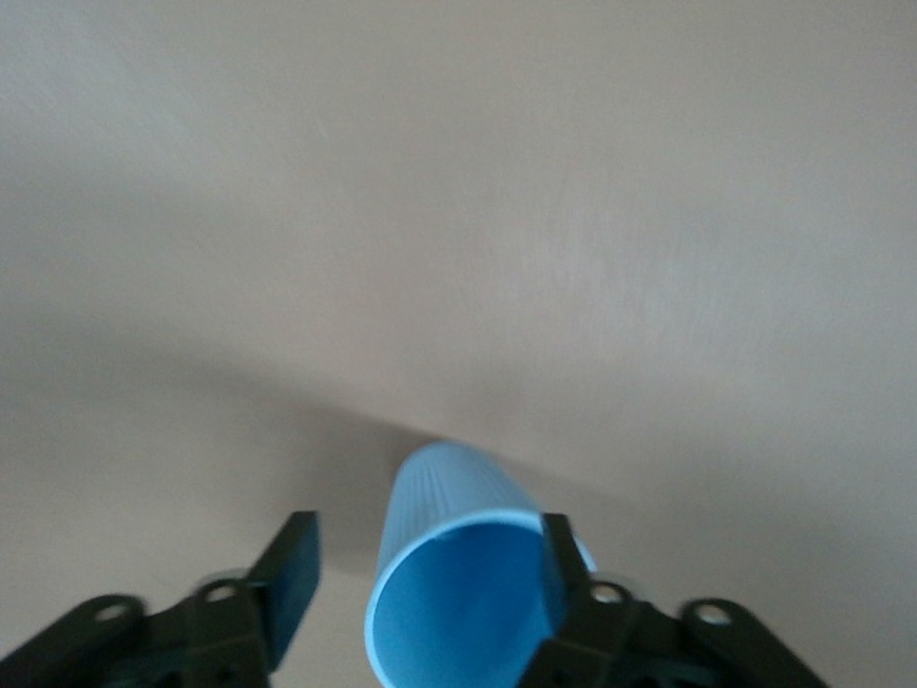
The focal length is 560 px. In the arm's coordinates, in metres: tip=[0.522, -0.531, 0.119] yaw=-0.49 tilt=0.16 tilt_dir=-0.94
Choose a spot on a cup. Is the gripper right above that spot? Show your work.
Cup: pixel (450, 552)
Where the gripper would land: (422, 524)
Gap right in the image ≈ 0.017 m
Gap up in the image ≈ -0.051 m
Image right, in the arm's axes = (cos(yaw), sin(yaw)) = (cos(-0.49), sin(-0.49)) = (0.882, -0.471)
Image up, in the arm's axes = (-sin(yaw), cos(yaw)) = (0.471, 0.882)
Move = gap right × image right + gap up × image up = 0.017 × (0.882, -0.471) + (-0.051) × (0.471, 0.882) = (-0.009, -0.053) m
Goal = tip + move = (0.522, -0.531) + (-0.009, -0.053) = (0.513, -0.584) m
Distance to move = √((-0.009)² + (-0.053)²) = 0.054 m
Lined up (within 0.02 m)? 0.054 ≥ 0.02, so no
